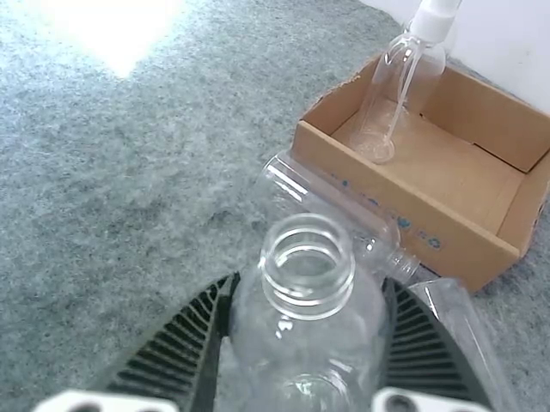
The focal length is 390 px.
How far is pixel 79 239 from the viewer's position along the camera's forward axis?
24.5cm

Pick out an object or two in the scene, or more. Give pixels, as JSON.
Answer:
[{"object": "upright clear bottle", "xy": [307, 257]}]

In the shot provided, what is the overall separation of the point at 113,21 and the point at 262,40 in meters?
0.152

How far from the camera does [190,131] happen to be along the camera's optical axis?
12.47 inches

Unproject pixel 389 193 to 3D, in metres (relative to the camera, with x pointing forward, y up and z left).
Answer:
(0.245, 0.008, -0.067)

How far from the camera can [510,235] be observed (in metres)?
0.267

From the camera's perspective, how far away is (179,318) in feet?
0.342

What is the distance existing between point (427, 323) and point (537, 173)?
277 mm

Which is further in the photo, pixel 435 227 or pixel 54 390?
pixel 435 227

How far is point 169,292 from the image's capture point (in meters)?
0.234

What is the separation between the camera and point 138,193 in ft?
0.893

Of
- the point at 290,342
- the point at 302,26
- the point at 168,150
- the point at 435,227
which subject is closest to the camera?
the point at 290,342

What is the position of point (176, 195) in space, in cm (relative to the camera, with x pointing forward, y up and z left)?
(27.6, 0.8, 7.6)

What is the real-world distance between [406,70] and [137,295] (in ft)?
0.742

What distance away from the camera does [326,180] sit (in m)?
0.275

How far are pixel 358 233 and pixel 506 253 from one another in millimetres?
89

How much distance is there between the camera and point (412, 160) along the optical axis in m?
0.337

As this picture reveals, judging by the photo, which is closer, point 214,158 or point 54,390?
point 54,390
